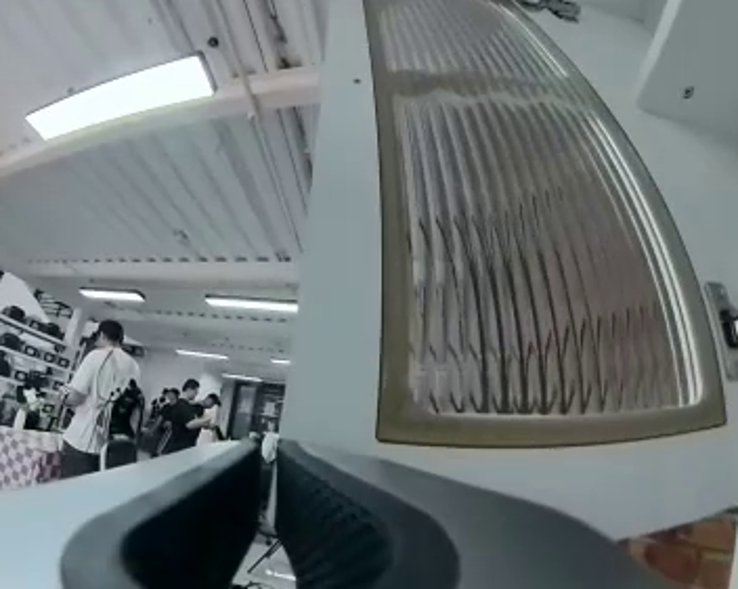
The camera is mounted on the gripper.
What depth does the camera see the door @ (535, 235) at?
Close to 202mm.
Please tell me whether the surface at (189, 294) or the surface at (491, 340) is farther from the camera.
My answer is the surface at (189, 294).
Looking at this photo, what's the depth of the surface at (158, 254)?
Roughly 2963mm.
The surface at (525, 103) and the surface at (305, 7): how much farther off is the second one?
883mm behind.
